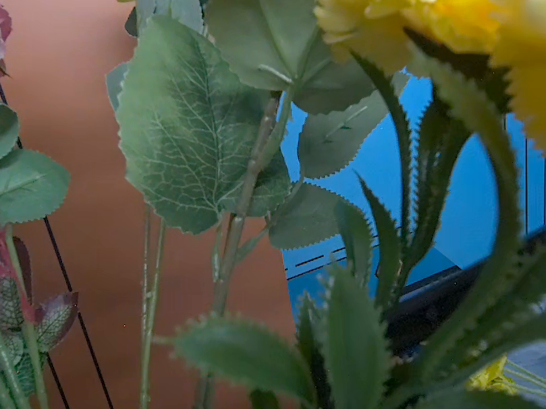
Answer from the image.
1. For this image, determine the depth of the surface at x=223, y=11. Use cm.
13.0cm, roughly.
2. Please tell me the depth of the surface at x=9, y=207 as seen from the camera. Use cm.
Depth: 19.8cm.
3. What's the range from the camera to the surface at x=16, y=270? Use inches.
About 7.9in.
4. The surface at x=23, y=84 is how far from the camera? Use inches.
Maybe 14.5in.
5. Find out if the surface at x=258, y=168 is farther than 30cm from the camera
No
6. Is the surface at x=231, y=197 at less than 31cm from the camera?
Yes
